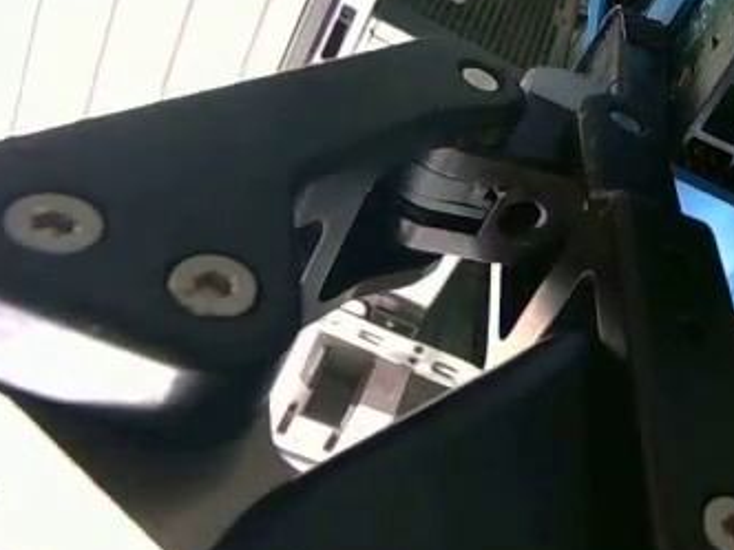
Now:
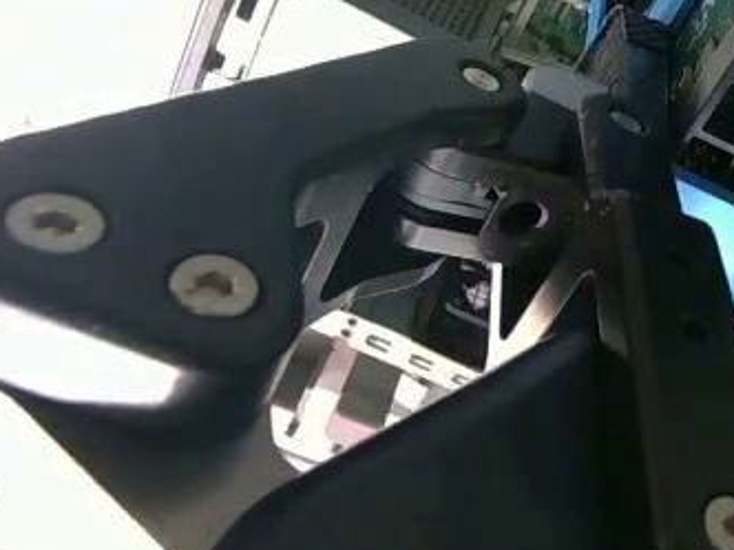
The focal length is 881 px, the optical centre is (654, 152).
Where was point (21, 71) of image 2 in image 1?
[74, 96]
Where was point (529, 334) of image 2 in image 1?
on the gripper
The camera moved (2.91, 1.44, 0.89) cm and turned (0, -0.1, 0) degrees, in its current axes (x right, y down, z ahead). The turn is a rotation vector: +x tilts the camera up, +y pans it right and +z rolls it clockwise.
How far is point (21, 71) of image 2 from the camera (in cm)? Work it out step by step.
Same point in image 1: (74, 96)
Lens distortion: too large to triangulate
Depth by eye ≈ 53.7 cm
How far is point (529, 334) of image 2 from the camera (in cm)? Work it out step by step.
Same point in image 1: it moves with the camera, so can't triangulate
Depth by eye ≈ 10.2 cm
